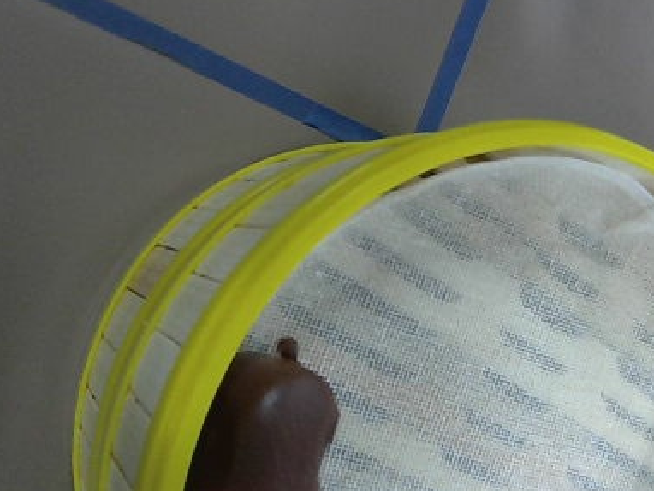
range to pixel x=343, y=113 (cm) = 31.8
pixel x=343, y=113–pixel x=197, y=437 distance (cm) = 16.4
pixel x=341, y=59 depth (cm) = 31.7
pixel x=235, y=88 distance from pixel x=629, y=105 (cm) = 19.4
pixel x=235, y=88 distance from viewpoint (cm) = 30.1
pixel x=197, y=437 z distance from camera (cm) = 19.3
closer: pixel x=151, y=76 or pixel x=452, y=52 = pixel x=151, y=76
